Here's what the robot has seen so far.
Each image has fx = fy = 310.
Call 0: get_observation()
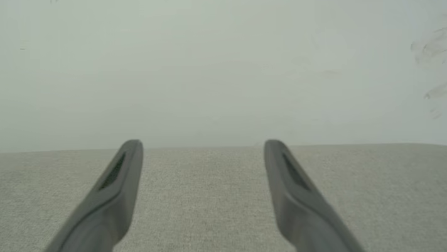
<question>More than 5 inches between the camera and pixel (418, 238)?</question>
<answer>yep</answer>
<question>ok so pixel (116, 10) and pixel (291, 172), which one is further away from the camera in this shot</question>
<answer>pixel (116, 10)</answer>
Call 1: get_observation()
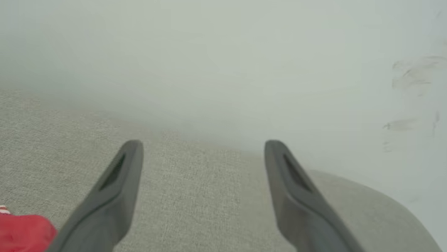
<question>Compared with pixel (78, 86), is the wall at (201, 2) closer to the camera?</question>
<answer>yep</answer>
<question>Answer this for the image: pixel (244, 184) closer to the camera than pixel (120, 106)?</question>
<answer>yep</answer>
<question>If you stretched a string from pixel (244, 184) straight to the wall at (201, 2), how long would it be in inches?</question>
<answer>11.5</answer>
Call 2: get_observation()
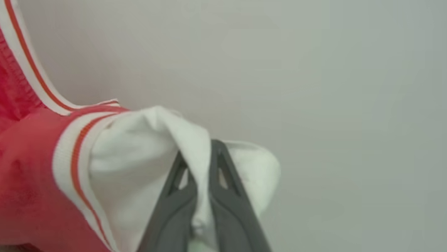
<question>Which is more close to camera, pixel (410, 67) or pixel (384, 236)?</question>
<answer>pixel (410, 67)</answer>
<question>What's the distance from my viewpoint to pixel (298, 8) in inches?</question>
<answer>9.1</answer>
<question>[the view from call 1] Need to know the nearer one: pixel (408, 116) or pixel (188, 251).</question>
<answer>pixel (188, 251)</answer>
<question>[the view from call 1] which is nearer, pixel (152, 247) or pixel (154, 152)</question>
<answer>pixel (152, 247)</answer>
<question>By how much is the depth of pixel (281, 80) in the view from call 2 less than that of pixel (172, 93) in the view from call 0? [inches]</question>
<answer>15.6</answer>
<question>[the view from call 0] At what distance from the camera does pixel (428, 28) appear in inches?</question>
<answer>23.0</answer>
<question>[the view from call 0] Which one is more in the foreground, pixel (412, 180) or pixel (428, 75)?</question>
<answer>pixel (412, 180)</answer>
